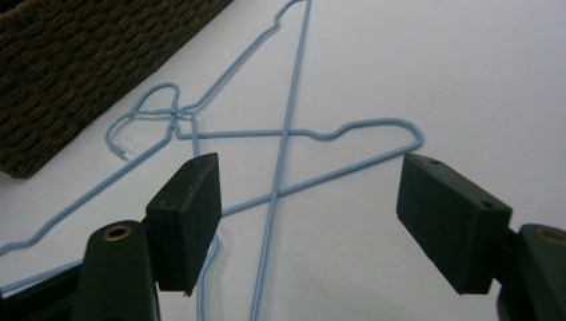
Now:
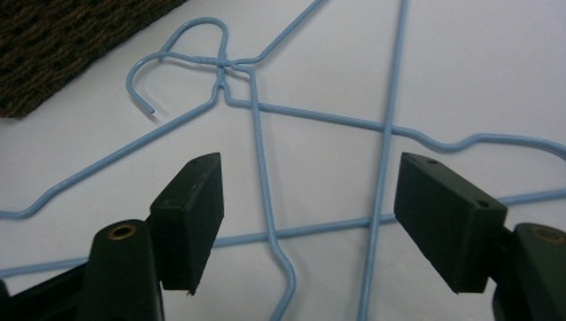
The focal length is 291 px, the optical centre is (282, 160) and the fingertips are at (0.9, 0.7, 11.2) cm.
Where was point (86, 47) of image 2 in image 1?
[75, 118]
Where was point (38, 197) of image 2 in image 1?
[39, 228]
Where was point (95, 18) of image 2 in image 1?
[81, 96]
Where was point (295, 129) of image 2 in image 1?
[224, 146]
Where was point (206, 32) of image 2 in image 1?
[164, 93]
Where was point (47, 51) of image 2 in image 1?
[47, 125]
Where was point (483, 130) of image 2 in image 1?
[353, 119]
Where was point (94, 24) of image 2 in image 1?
[80, 101]
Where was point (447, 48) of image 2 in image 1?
[330, 71]
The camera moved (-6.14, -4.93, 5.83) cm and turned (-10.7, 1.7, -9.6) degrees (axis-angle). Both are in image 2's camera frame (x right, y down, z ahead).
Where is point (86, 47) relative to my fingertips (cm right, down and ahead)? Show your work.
In image 1: (75, 118)
Lens distortion: small
Without the rotation = (75, 118) rotated by (10.7, -1.7, 9.6) degrees = (65, 20)
Parallax in y = 20 − 47 = -27 px
Pixels from centre = 20 − 160 = -140 px
Depth = (focal length × move down − pixels from centre × move ahead) / parallax = (291 × (-4.93) − (-140) × 5.83) / (-27) = (-1434.63 − (-816.2)) / (-27) = -618.43 / (-27) = 22.9 cm
Right of the camera ≈ -15.6 cm
Down from the camera ≈ -9.0 cm
Offset = (right, down, depth) − fingertips = (-15.6, -9.0, 22.9) − (0.9, 0.7, 11.2) = (-16.5, -9.7, 11.7) cm
If I closed now, would that point be between the fingertips? no
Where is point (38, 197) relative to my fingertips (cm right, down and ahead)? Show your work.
In image 1: (39, 228)
Lens distortion: small
Without the rotation = (39, 228) rotated by (10.7, -1.7, 9.6) degrees = (24, 131)
Parallax in y = 131 − 197 = -66 px
Pixels from centre = 131 − 160 = -29 px
Depth = (focal length × move down − pixels from centre × move ahead) / parallax = (291 × (-4.93) − (-29) × 5.83) / (-66) = (-1434.63 − (-169.07)) / (-66) = -1265.56 / (-66) = 19.2 cm
Right of the camera ≈ -16.3 cm
Down from the camera ≈ 2.5 cm
Offset = (right, down, depth) − fingertips = (-16.3, 2.5, 19.2) − (0.9, 0.7, 11.2) = (-17.2, 1.8, 8.0) cm
If I closed now, would that point be between the fingertips? no
